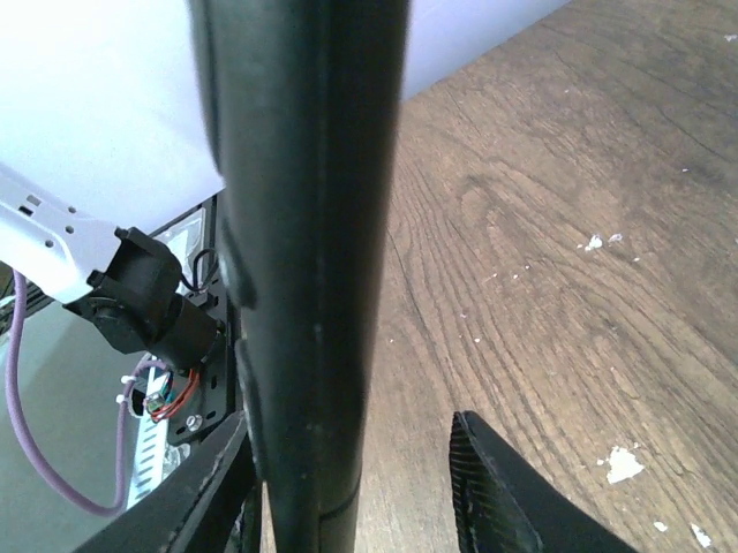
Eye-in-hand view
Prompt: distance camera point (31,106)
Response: Around 56.6 cm.

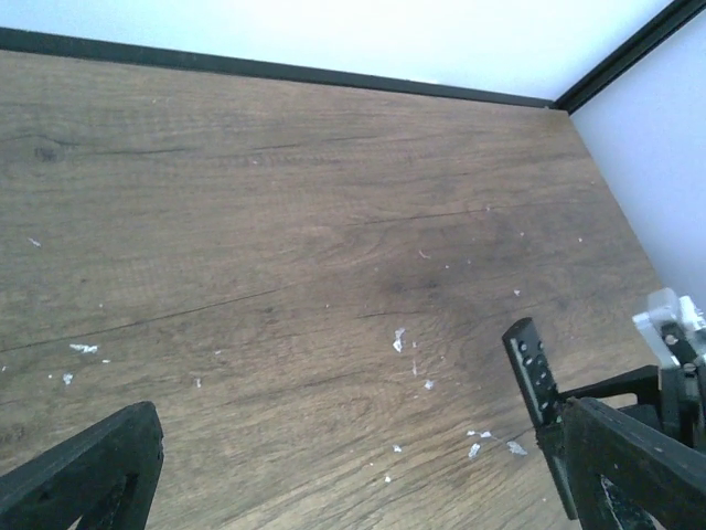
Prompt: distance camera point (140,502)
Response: Around 8.9 cm.

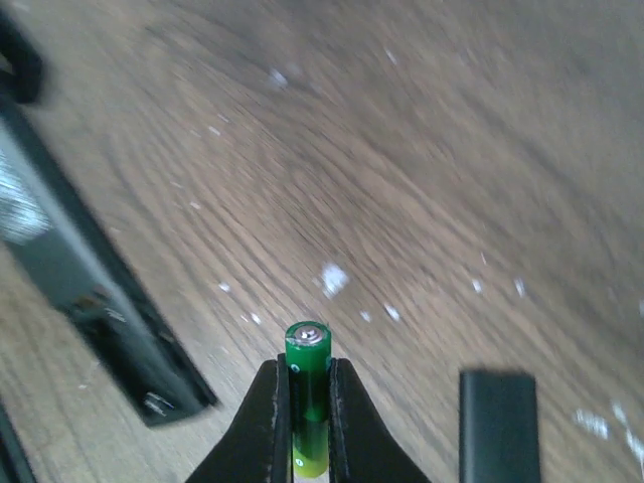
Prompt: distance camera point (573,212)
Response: Around 22.8 cm.

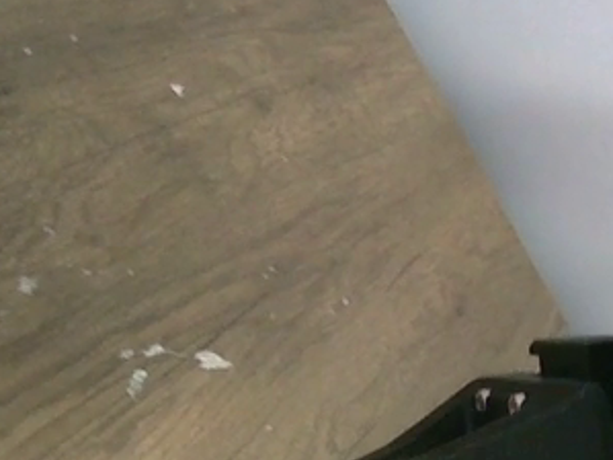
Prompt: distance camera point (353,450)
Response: Around 46.9 cm.

